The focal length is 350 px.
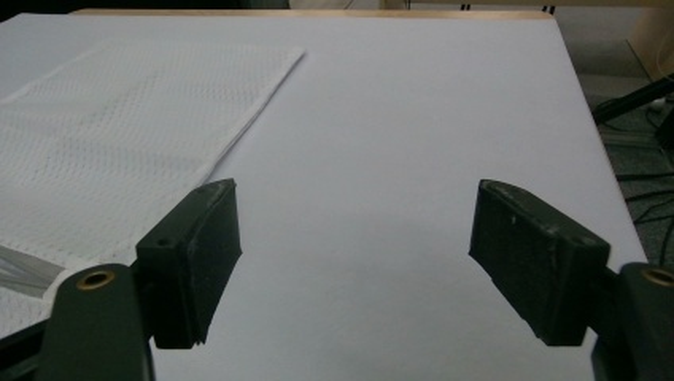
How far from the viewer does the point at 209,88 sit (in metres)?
0.339

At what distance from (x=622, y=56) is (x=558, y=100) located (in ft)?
7.003

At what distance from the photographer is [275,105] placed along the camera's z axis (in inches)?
12.05

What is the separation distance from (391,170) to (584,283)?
16.5cm

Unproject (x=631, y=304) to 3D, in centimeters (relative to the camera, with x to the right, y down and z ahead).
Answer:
(5.0, 1.9, 5.8)

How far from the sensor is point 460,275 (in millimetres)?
171

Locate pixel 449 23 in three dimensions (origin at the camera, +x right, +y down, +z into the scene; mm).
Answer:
(130, -193, 392)

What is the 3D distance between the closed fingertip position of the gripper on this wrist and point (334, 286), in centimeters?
7.5

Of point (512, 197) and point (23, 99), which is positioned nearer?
point (512, 197)

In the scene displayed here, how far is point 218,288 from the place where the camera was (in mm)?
85

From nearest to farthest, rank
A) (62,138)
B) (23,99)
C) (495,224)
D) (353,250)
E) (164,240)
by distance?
(164,240) → (495,224) → (353,250) → (62,138) → (23,99)

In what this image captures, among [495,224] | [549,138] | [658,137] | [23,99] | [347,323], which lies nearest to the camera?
[495,224]

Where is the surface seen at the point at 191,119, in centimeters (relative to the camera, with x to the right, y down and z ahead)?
(-12.6, -6.3, 30.2)

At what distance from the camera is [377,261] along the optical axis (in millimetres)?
183

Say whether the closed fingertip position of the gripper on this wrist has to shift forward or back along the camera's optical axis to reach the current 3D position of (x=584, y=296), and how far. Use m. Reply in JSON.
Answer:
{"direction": "back", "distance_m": 0.042}

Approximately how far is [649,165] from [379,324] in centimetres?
156.9

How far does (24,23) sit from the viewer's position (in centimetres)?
56.9

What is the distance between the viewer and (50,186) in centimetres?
25.6

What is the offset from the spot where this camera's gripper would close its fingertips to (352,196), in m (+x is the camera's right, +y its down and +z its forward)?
(0.001, -0.005, 0.106)

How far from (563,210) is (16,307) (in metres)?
0.302

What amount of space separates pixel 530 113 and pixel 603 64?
2.040 meters

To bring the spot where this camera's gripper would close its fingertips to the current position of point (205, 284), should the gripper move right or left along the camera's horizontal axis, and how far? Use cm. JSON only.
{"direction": "left", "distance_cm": 3.8}

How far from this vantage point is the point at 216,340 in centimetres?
16.2

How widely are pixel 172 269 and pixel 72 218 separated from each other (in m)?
0.214

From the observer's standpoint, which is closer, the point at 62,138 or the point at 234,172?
the point at 234,172

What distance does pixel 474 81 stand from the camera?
297mm

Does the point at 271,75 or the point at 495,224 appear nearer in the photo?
the point at 495,224
